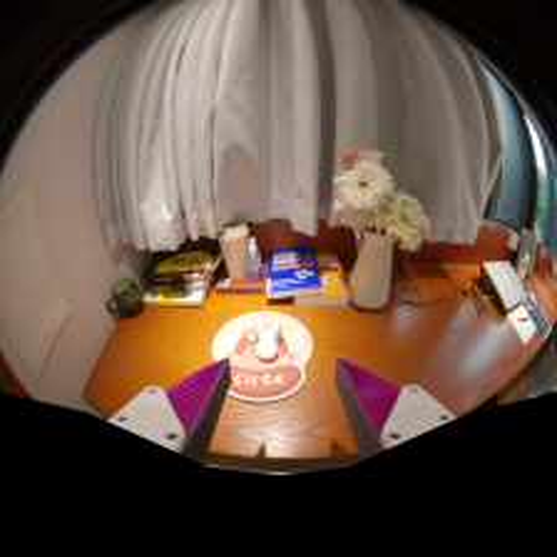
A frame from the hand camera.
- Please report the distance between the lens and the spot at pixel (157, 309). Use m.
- About 0.587 m from the camera.
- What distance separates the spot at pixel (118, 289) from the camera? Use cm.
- The camera is 51.0 cm from the spot at pixel (118, 289).
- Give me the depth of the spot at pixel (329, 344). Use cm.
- The camera is 47.4 cm from the spot at pixel (329, 344).
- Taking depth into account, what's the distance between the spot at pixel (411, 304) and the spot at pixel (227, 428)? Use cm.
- 57.6 cm or so.
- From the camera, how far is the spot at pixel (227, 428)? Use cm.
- That's 31.7 cm.
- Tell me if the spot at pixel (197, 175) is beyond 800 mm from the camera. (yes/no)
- no
